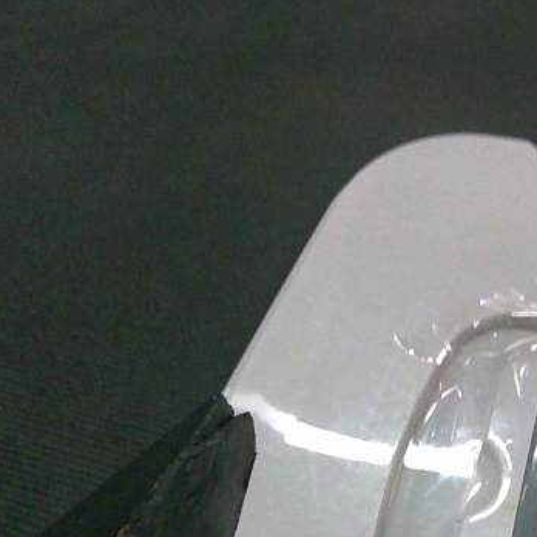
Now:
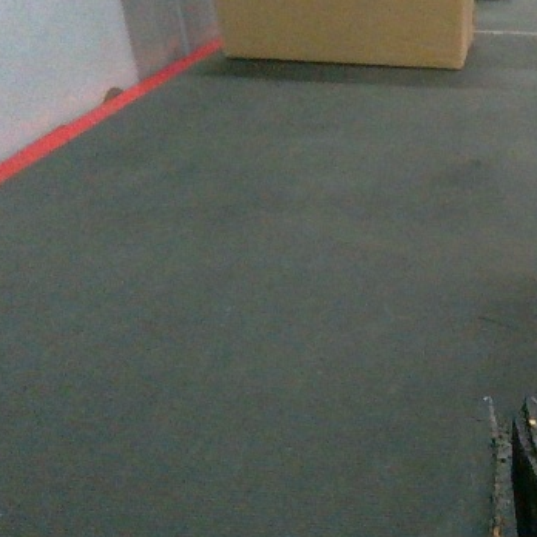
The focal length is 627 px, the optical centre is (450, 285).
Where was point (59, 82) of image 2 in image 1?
out of view
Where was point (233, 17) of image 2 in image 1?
out of view
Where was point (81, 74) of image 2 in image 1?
out of view
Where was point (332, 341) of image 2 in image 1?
hidden
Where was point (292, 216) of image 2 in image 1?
[334, 84]
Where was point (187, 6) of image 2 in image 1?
out of view
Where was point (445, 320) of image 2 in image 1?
out of view
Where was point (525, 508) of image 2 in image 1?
on the gripper
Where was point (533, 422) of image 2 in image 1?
on the gripper
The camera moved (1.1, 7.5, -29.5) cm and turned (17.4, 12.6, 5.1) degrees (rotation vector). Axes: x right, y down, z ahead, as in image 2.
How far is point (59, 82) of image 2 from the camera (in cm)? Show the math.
Same point in image 1: out of view, so can't triangulate
Depth ≈ 87.0 cm
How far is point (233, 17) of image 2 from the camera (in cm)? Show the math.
Same point in image 1: out of view, so can't triangulate
Depth ≈ 113.9 cm
